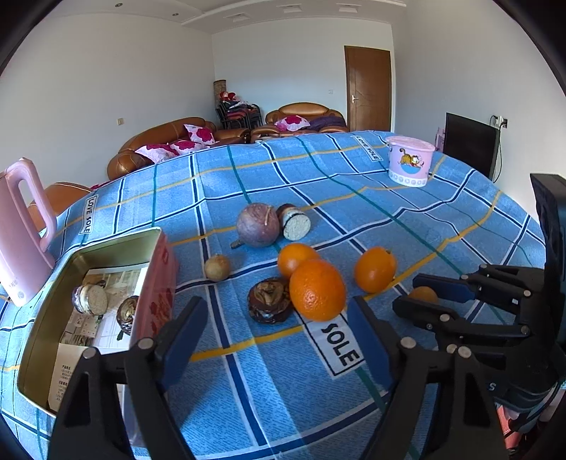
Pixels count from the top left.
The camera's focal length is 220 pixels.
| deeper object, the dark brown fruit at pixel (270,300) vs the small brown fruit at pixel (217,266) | the small brown fruit |
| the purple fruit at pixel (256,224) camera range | 20.8 cm |
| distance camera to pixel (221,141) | 282.6 cm |
